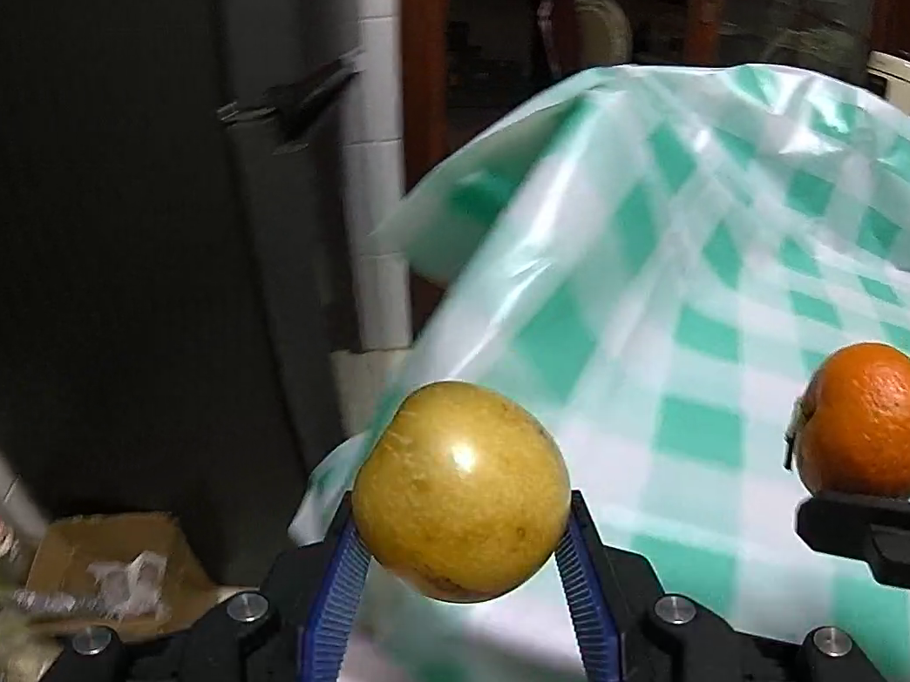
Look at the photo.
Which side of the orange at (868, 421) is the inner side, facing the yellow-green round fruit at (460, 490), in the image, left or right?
left
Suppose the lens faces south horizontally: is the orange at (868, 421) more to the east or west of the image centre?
west
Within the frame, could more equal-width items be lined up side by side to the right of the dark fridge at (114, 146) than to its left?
yes
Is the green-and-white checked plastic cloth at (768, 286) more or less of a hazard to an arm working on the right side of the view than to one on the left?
more
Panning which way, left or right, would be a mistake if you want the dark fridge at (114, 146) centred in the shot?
right
